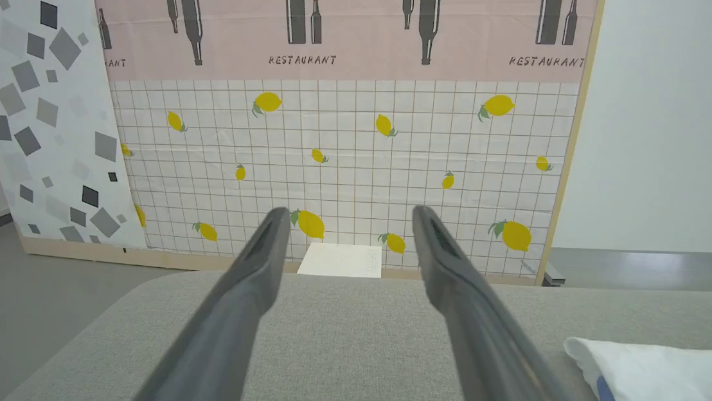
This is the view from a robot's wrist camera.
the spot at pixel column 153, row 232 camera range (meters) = 1.042
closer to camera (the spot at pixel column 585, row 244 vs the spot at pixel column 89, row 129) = spot at pixel column 89, row 129
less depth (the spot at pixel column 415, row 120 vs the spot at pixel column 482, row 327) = spot at pixel column 482, row 327
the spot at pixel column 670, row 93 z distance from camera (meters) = 0.933
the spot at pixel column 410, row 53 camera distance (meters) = 0.789
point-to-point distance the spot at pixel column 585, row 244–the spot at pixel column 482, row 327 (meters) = 1.281
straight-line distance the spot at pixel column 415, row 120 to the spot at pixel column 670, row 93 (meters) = 0.781
